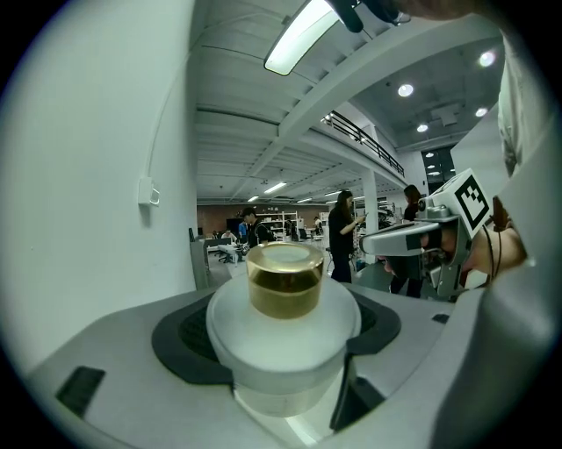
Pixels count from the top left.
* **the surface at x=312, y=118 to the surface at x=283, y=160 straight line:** 1.50 m.
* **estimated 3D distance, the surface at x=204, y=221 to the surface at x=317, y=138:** 5.13 m.
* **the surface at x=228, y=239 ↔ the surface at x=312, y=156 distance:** 3.32 m.
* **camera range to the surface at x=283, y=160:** 2.70 m.
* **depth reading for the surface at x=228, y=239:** 3.97 m.
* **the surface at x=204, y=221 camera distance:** 5.05 m.
